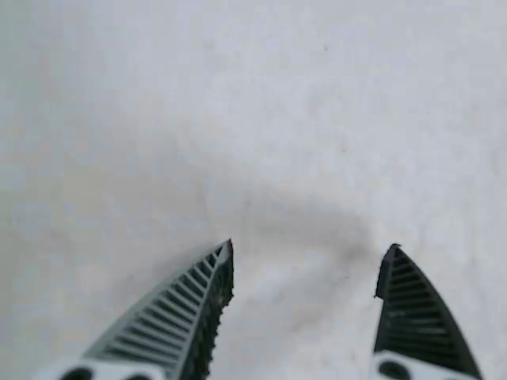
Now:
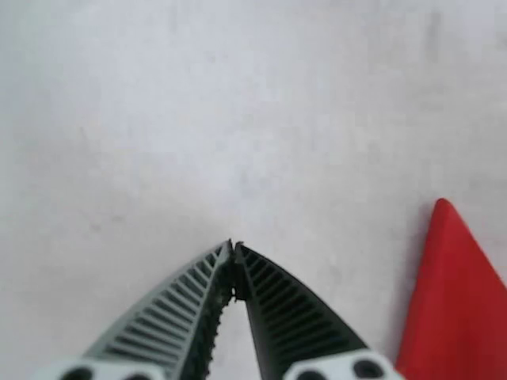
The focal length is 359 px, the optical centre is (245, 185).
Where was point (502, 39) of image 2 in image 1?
out of view
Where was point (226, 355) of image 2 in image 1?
out of view
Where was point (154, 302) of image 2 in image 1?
on the gripper
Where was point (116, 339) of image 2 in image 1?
on the gripper
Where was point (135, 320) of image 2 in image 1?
on the gripper
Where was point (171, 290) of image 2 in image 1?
on the gripper
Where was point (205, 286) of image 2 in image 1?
on the gripper
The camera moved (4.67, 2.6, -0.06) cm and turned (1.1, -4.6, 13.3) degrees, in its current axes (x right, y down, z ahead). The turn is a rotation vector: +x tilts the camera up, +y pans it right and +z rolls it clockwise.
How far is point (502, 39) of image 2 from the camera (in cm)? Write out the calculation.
In image 1: out of view, so can't triangulate
Depth by eye ≈ 10.9 cm
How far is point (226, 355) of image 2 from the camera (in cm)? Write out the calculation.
In image 1: out of view, so can't triangulate
Depth by eye ≈ 13.7 cm
